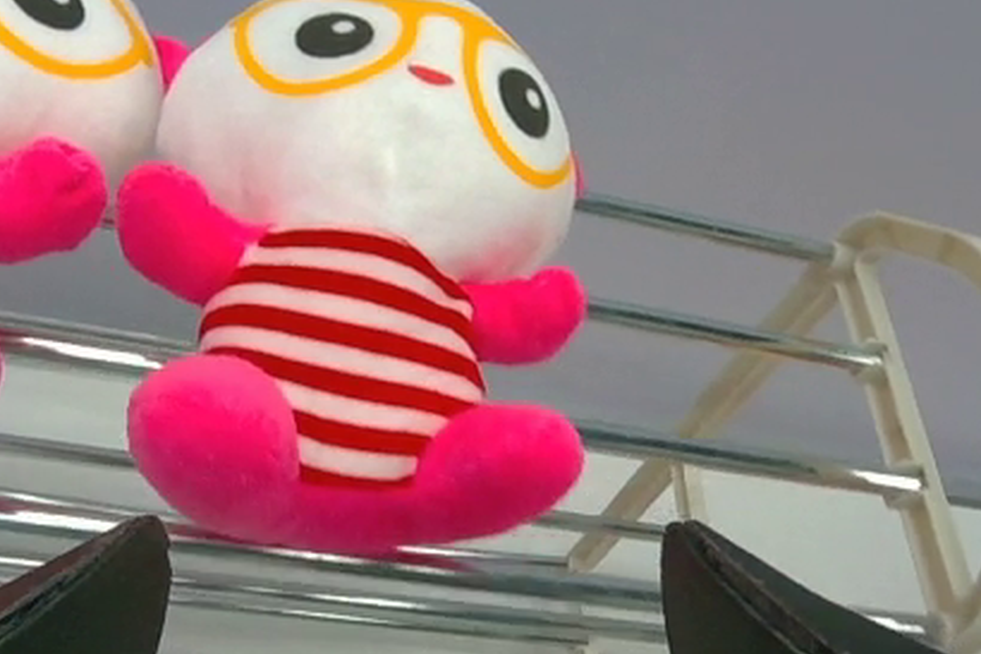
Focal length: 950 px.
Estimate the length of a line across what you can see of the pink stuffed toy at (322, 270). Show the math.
Real size ≈ 11.3 cm
Opposite edges: (155, 280), (544, 259)
Size in the image = √((544 - 155)² + (280 - 259)²) = 390 px
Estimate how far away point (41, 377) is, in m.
0.68
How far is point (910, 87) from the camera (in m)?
0.52
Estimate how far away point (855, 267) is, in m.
0.40
